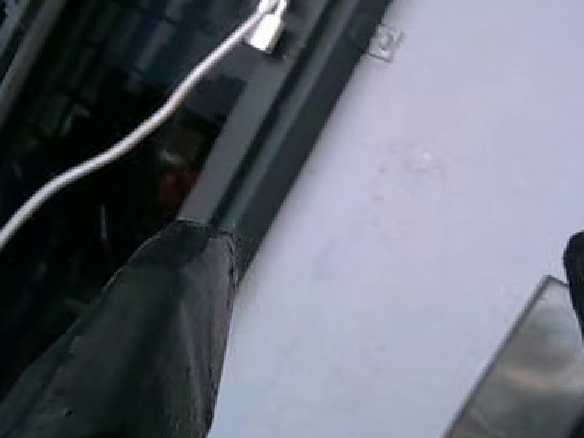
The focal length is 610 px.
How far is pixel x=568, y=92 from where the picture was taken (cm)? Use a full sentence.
The distance between the lens and pixel x=568, y=92 is 55.4 centimetres.
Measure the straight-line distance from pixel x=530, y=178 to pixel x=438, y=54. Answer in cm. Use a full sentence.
The segment joining pixel x=530, y=178 and pixel x=438, y=54 has a length of 18.1 centimetres.
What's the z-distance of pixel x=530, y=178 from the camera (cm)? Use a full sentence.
The camera is separated from pixel x=530, y=178 by 56.2 centimetres.
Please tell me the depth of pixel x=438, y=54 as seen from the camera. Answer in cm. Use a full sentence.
The depth of pixel x=438, y=54 is 65.2 centimetres.
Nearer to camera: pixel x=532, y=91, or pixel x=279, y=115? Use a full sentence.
Checking pixel x=532, y=91 against pixel x=279, y=115, the one with less depth is pixel x=532, y=91.
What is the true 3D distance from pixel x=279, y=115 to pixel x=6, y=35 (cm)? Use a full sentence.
From pixel x=279, y=115 to pixel x=6, y=35 it is 69.6 centimetres.
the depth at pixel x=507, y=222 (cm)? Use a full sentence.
From the lens, pixel x=507, y=222 is about 56.9 centimetres away.
